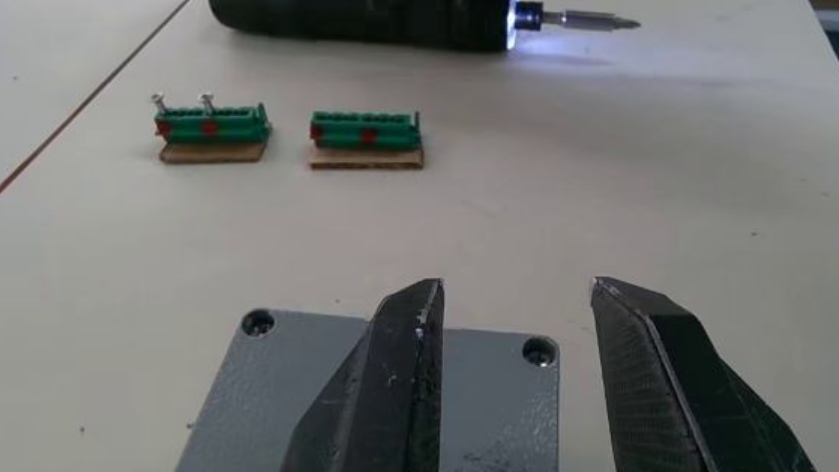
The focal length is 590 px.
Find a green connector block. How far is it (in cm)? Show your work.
Pixel: (335, 130)
Edges: (311, 130), (419, 130)
Apparent size = 419 - 311 = 108 px
Physical size ~ 4.8 cm
Depth = focal length * physical size / apparent size = 590 * 4.8 / 108 = 26.2 cm
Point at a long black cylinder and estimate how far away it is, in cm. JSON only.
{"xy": [458, 11], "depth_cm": 31.0}
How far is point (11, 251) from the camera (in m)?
0.235
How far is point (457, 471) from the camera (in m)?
0.121
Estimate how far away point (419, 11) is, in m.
0.316
